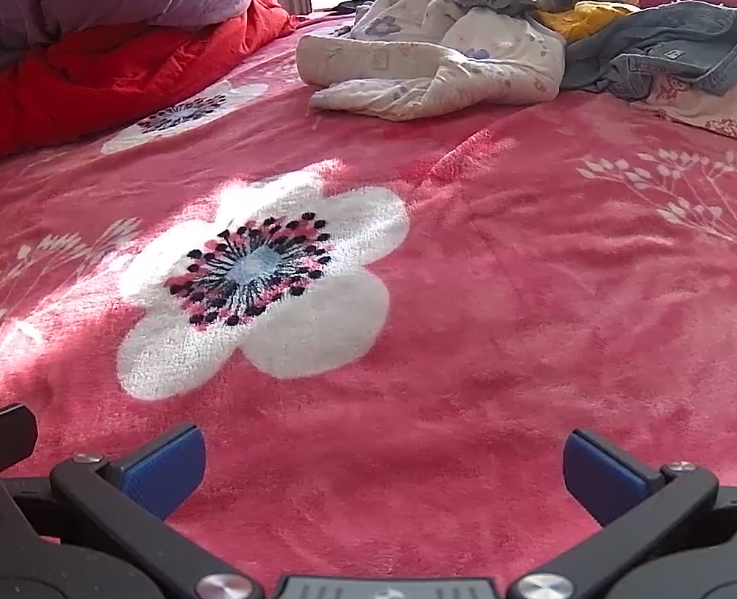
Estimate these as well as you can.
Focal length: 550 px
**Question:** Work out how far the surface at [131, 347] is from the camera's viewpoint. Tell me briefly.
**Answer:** Estimated at 33.6 cm.

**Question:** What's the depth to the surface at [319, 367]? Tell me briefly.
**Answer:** 30.9 cm or so.

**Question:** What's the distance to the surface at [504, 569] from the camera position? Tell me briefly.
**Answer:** Estimated at 20.8 cm.

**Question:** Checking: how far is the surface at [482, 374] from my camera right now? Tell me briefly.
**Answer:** Looks like 29.1 cm.

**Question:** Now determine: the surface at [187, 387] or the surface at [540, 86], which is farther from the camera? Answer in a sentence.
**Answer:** It's the surface at [540, 86].

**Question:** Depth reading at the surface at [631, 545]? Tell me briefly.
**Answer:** About 6.4 cm.

